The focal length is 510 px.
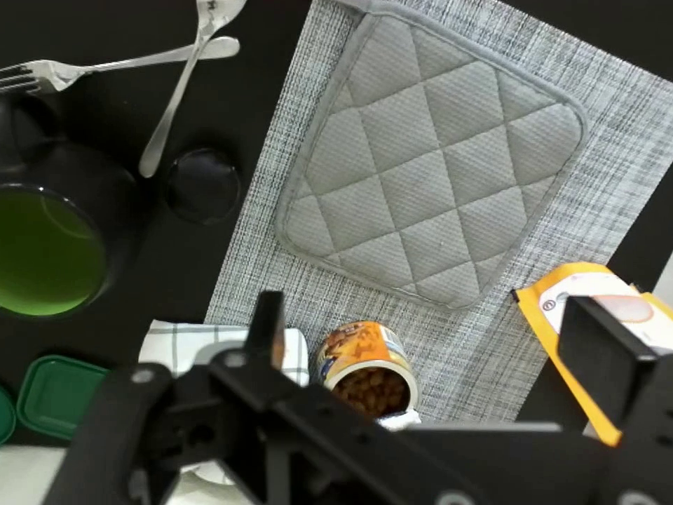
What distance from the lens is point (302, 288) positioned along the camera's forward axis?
1.485 ft

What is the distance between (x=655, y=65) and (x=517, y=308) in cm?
22.7

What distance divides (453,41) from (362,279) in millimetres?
200

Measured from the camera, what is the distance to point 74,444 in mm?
87

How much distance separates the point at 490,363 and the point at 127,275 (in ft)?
1.147

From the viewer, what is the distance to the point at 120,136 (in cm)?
38.0

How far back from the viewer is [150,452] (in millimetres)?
93

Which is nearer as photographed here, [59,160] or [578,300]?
[578,300]

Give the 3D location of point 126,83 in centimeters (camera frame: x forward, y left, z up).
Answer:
(36.4, 15.0, 12.1)

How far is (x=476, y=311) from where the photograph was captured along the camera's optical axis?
0.484m

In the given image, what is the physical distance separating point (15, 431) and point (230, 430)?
48.1 cm

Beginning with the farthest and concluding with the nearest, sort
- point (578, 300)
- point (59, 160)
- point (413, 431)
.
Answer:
point (59, 160), point (578, 300), point (413, 431)

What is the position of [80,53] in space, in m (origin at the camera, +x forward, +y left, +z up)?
(0.353, 0.178, 0.138)

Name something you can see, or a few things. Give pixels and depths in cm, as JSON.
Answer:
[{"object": "gray woven placemat", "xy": [634, 133], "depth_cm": 42.3}, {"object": "small black container", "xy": [203, 184], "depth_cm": 36.0}, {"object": "quilted potholder", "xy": [431, 154], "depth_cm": 40.5}, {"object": "spoon", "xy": [171, 116], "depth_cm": 37.6}, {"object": "opened can", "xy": [360, 344], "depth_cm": 44.0}, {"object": "dark green mug", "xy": [31, 246], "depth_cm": 34.8}]

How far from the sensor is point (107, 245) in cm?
30.7

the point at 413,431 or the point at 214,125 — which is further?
the point at 214,125

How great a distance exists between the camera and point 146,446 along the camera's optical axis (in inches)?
3.55

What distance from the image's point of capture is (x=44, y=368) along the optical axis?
454 millimetres
